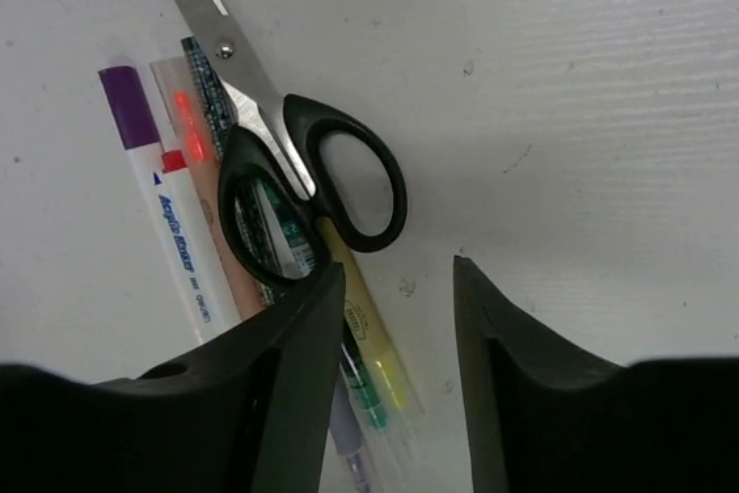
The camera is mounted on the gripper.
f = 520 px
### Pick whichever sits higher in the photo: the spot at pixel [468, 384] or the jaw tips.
The jaw tips.

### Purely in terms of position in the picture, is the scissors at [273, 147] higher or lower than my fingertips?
Higher.

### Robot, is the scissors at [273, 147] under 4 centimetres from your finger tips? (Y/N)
N.

